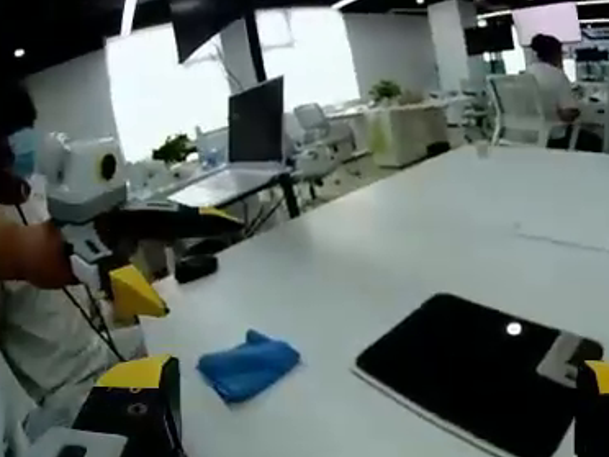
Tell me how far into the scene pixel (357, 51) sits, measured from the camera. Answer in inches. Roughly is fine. approx. 202 inches
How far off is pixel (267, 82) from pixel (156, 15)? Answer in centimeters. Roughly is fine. approx. 407 centimeters
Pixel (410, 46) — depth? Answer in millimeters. approx. 5511 millimeters
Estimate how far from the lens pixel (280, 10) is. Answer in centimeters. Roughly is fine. approx. 448 centimeters
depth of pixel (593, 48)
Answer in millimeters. approx. 3680 millimeters
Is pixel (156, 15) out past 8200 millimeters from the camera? no
